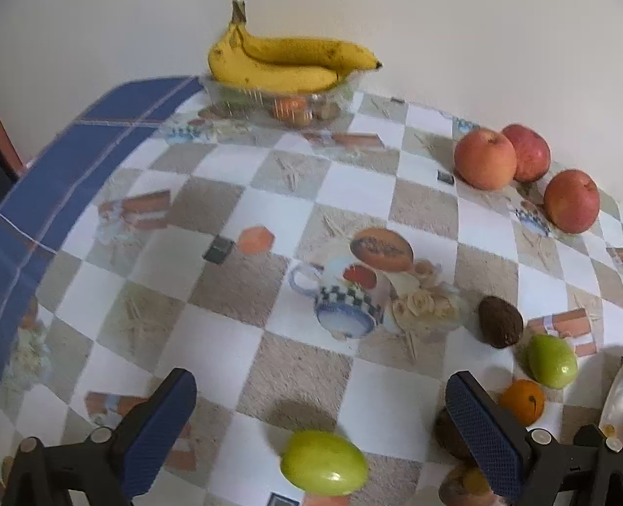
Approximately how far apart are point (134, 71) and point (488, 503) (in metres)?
0.82

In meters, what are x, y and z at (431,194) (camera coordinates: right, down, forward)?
(0.120, -0.060, 0.284)

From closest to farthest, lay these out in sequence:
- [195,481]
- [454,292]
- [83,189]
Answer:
[195,481], [454,292], [83,189]

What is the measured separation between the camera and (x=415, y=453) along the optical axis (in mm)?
161

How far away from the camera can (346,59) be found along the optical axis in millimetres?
290

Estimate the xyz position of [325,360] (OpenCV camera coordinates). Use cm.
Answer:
(1.0, 7.4, 19.8)

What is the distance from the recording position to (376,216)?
265 millimetres

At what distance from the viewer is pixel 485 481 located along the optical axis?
0.432 ft

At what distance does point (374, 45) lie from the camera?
345 millimetres

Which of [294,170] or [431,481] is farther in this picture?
[294,170]

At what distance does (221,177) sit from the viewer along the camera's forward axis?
0.955 feet

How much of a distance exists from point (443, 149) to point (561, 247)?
18.9cm

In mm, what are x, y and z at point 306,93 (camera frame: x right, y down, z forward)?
(-7, -178, 303)

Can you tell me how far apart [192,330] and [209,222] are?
0.10 m

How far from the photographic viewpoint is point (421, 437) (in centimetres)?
16.7

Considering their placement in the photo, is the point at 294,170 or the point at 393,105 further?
the point at 393,105

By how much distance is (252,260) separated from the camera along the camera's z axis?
24.0 centimetres

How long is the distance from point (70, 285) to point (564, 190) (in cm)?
53.4

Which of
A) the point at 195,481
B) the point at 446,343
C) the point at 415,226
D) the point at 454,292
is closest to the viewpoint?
the point at 195,481

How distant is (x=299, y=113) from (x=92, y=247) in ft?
0.89

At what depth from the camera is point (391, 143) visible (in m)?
0.34

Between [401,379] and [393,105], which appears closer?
[401,379]

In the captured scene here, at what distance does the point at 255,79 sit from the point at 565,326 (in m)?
0.42
